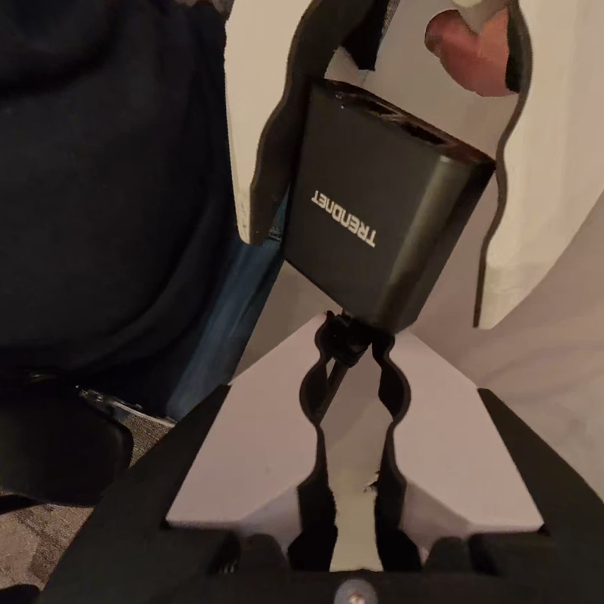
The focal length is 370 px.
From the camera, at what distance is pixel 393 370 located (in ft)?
0.318

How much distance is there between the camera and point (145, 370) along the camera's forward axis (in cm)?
37.8

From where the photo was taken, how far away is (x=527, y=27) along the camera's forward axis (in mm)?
76

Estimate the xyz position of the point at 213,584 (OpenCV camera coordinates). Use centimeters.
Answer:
(-1.2, 4.0, 4.8)

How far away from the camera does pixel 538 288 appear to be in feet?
0.871

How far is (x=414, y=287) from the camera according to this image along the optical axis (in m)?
0.098

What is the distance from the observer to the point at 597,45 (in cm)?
7.0

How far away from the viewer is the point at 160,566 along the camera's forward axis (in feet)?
0.181

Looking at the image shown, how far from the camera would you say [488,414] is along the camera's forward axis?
0.254 feet

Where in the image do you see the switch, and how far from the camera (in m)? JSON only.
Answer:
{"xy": [371, 208], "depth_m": 0.098}

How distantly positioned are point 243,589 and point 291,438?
32mm

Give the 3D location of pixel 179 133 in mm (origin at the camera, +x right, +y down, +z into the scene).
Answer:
(-90, -124, 323)

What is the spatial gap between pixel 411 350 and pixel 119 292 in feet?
0.855

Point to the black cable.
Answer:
(343, 349)

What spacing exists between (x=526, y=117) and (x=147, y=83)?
29.1cm
